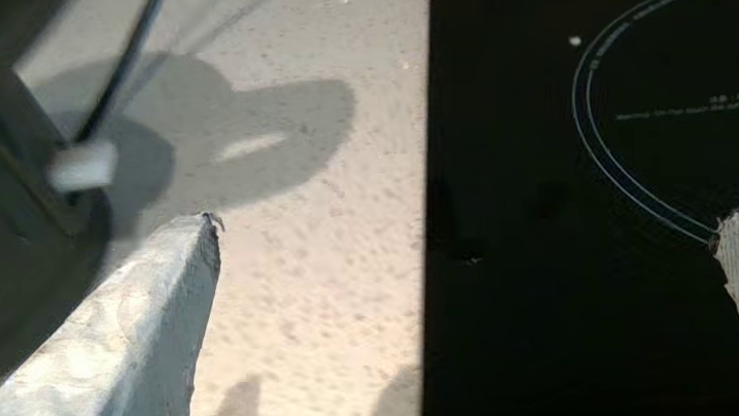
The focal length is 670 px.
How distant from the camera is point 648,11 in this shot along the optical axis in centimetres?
30.6

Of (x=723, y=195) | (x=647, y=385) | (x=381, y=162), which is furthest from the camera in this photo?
(x=381, y=162)

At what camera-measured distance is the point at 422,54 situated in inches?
12.50

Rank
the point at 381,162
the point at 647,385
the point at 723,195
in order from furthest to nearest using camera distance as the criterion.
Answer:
the point at 381,162 → the point at 723,195 → the point at 647,385

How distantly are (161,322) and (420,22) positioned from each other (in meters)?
0.27

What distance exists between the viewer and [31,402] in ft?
0.26

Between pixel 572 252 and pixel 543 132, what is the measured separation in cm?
6.2

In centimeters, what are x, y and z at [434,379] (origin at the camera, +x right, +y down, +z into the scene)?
(2.0, 5.1, 19.6)

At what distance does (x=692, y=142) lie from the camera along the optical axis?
0.801 ft

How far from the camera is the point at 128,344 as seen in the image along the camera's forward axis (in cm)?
8.8

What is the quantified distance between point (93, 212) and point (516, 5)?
0.702 ft

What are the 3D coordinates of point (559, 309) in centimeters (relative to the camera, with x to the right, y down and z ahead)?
(6.0, 3.2, 20.5)

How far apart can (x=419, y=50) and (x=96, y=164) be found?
0.510ft

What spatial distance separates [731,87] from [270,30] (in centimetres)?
22.3

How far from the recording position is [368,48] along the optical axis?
1.084 feet

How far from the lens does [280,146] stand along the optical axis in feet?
0.96

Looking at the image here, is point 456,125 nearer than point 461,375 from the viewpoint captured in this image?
No

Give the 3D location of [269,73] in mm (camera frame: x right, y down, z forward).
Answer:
(-48, -64, 333)

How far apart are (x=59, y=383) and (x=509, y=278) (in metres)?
0.16

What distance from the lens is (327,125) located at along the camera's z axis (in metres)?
0.30

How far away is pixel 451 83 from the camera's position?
0.969ft

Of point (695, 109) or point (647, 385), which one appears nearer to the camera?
point (647, 385)
